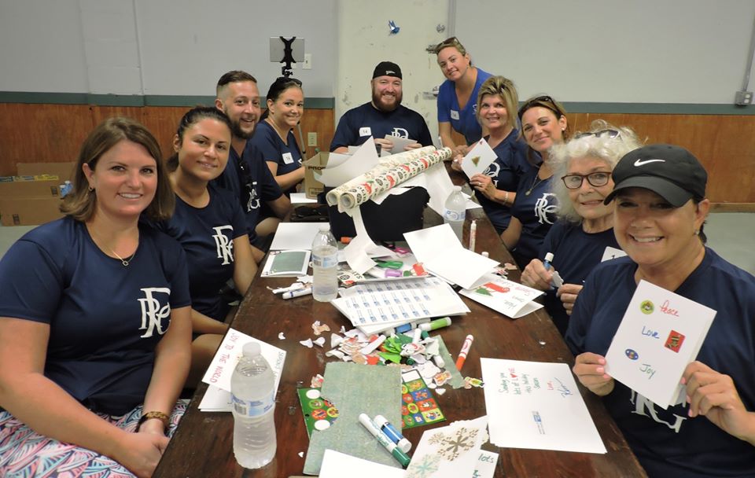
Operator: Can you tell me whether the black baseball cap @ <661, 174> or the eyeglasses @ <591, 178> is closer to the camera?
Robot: Looking at the black baseball cap @ <661, 174> and the eyeglasses @ <591, 178>, the camera sits closer to the black baseball cap.
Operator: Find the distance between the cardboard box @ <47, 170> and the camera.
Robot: Relative to the camera, the cardboard box @ <47, 170> sits at a depth of 4.35m.
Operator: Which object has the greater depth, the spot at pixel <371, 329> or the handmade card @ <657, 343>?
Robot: Of the two, the spot at pixel <371, 329> and the handmade card @ <657, 343>, the farther is the spot at pixel <371, 329>.
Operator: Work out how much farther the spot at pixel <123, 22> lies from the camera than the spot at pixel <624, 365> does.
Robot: Measured from the camera, the spot at pixel <123, 22> sits behind the spot at pixel <624, 365> by 2.85m.
